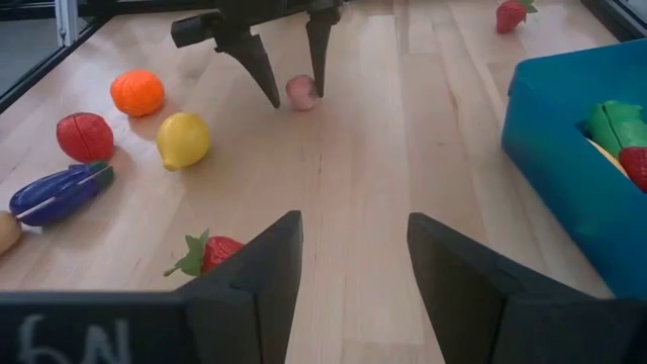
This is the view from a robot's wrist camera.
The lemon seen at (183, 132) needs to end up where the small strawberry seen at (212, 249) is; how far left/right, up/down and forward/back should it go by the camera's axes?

4.7 cm right, then 8.4 cm down, then 6.5 cm back.

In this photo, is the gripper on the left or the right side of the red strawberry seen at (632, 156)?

Left.

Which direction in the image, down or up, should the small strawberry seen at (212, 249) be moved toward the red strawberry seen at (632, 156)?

Up.

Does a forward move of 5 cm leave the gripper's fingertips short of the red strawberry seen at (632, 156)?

Yes.

